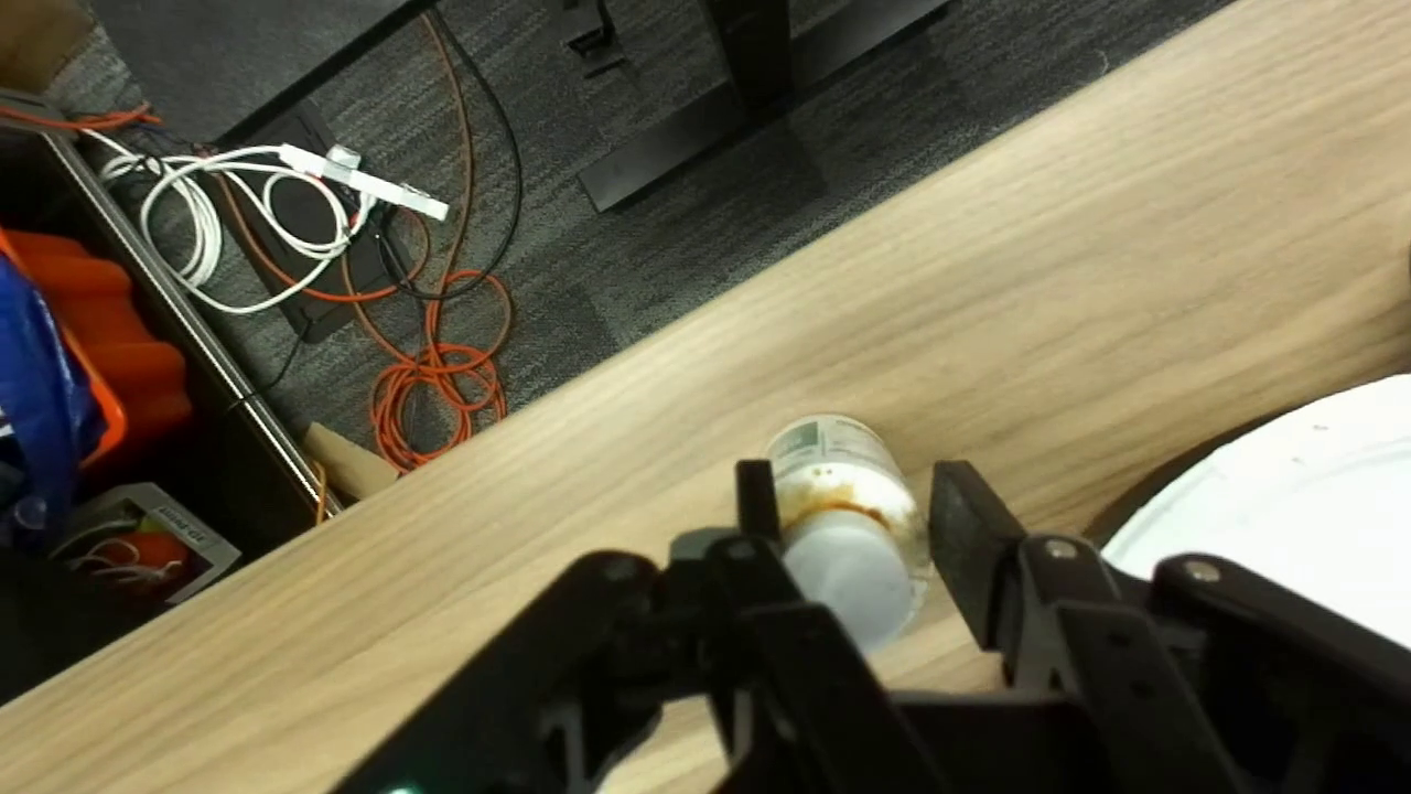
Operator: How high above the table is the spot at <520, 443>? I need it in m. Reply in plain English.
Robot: It's 0.000 m up.
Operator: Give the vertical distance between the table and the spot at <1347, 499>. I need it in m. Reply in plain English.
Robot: Its height is 0.020 m.
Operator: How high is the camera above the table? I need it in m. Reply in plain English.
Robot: It's 0.243 m up.
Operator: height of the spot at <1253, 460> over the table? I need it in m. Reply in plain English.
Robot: It's 0.022 m up.
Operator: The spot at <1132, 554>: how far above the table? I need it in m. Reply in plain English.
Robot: It's 0.022 m up.
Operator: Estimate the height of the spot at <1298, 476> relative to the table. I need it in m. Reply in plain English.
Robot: It's 0.022 m up.
